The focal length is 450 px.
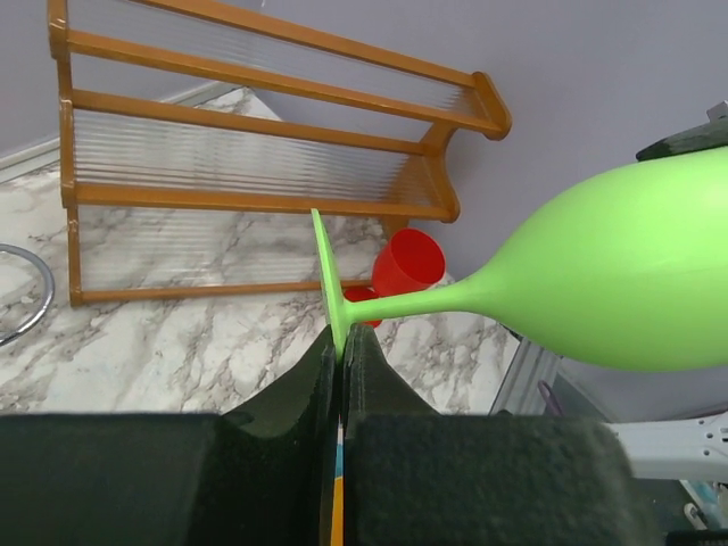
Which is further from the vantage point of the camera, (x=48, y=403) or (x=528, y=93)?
(x=528, y=93)

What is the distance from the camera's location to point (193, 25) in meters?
0.436

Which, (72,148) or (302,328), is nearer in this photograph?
(72,148)

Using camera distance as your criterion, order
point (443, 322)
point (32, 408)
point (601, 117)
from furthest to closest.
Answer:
point (443, 322), point (601, 117), point (32, 408)

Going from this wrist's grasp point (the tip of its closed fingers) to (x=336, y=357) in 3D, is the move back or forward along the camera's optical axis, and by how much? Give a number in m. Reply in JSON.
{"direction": "back", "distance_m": 0.036}

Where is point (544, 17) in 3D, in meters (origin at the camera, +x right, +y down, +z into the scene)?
(0.228, -0.338, 0.571)

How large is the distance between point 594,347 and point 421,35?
65.1 cm

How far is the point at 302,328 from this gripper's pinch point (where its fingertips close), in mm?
501

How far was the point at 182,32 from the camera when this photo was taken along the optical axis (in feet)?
1.434

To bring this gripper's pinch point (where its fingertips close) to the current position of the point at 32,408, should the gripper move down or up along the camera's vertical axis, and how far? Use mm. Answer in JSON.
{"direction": "down", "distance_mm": 114}

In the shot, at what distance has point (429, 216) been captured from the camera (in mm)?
646

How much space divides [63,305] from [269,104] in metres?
0.523

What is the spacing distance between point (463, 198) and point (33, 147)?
0.639 metres

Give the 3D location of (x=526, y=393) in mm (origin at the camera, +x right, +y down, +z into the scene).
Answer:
(275, 198, 774)

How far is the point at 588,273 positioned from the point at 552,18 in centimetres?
56.4

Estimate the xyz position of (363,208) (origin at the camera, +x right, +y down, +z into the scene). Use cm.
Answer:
(-0.6, -9.2, 58.2)

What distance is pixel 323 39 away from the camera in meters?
0.486

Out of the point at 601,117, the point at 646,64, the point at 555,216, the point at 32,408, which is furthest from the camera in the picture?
the point at 601,117

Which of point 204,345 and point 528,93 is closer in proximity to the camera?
point 204,345

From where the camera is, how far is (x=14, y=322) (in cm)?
47.8

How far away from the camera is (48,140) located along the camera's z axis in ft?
1.947

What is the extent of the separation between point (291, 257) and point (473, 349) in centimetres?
34.9

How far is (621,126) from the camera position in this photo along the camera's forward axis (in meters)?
0.582

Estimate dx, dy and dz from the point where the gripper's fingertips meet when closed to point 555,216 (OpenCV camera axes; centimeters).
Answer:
(7.3, -4.0, 0.8)

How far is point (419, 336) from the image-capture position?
2.405ft

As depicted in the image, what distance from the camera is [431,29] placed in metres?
0.656
